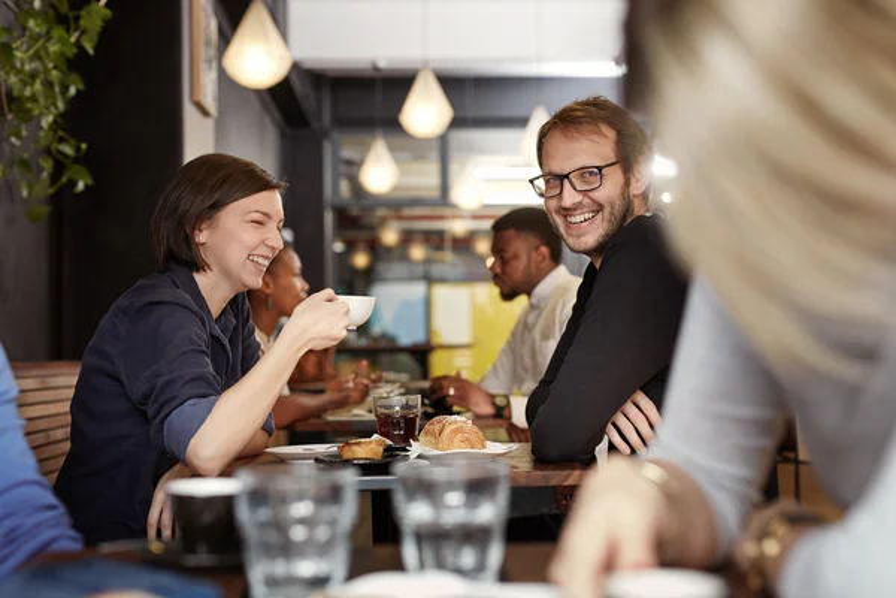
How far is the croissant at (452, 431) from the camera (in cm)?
242.8
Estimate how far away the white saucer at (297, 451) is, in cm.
234.6
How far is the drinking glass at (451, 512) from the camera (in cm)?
94.4
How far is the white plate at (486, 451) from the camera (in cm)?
230.8
